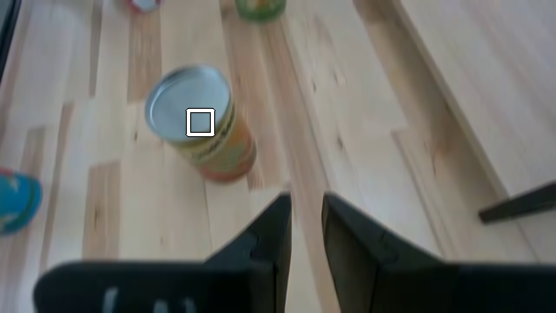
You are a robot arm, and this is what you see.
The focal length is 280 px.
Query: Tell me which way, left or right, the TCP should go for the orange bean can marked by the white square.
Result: left
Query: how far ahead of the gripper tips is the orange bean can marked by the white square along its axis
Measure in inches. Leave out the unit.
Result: 4.1
